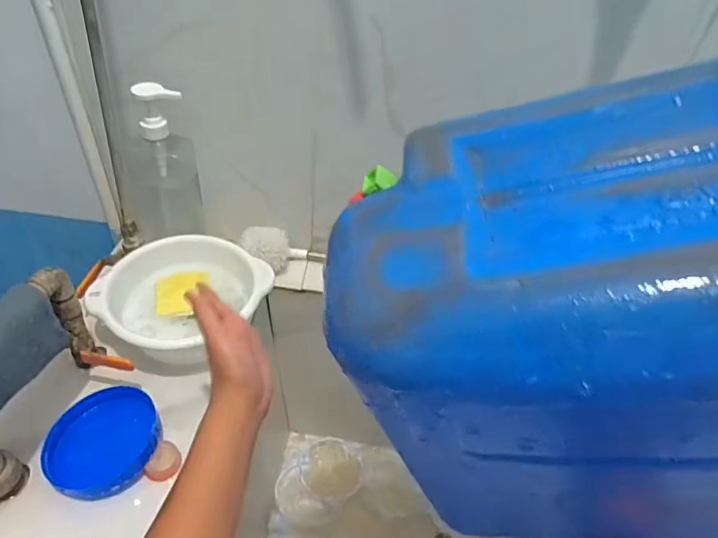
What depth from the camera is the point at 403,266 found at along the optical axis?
0.722ft

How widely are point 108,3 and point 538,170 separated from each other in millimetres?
613

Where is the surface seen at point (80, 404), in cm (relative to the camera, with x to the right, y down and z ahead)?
(-32.5, 15.8, 52.8)

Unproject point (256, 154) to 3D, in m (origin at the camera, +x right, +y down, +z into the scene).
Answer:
(-0.154, -0.171, 0.698)

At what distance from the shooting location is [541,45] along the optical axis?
58.4 centimetres

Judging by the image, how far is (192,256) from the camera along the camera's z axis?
2.184 feet

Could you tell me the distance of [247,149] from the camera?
2.280ft

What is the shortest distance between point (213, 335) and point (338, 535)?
61.2 centimetres

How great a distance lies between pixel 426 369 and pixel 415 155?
0.123 m

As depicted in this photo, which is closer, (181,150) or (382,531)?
(181,150)

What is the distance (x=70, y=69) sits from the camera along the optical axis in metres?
0.629

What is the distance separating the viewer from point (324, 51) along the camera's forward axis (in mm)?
600

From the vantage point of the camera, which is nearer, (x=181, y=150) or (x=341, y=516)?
(x=181, y=150)

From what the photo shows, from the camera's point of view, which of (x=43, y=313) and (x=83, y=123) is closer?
(x=43, y=313)

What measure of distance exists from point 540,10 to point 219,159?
0.460 meters

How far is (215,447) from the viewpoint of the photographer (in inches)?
14.16

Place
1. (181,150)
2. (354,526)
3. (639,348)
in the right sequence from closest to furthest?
(639,348) → (181,150) → (354,526)

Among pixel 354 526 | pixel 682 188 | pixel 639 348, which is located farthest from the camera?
pixel 354 526

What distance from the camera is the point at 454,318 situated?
204 mm

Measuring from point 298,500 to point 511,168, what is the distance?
813mm

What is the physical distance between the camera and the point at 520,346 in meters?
0.196

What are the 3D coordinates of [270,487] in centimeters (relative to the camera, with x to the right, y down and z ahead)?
(-16.8, 41.0, 88.2)

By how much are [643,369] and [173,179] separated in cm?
62.5
